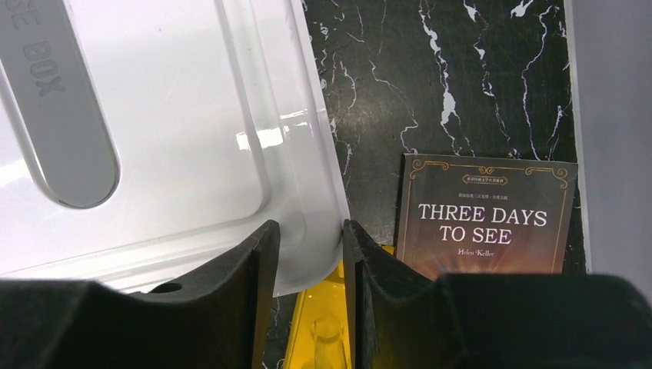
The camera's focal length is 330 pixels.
<question>What's the z-distance of point (x=395, y=24) from the camera, in inches?</question>
<answer>11.0</answer>
<question>What's the z-distance of point (x=94, y=216) from the camera, in inches?</question>
<answer>5.6</answer>
<question>What's the z-distance of point (x=121, y=181) from the camera, in inches?</question>
<answer>5.6</answer>
<question>What's the z-distance of point (x=247, y=36) from the camera, in inches?</question>
<answer>5.3</answer>
<question>What's the z-distance of the lid near (x=307, y=193) from the camera, in inches?</question>
<answer>5.7</answer>
<question>What's the z-distance of point (x=135, y=334) from the camera, in inches?</question>
<answer>1.8</answer>
<question>At what distance from the camera does point (x=354, y=44) appear, in inches?</question>
<answer>11.1</answer>
<question>Give the depth of point (x=495, y=208) relative to the camera. In inches, please.</question>
<answer>11.5</answer>
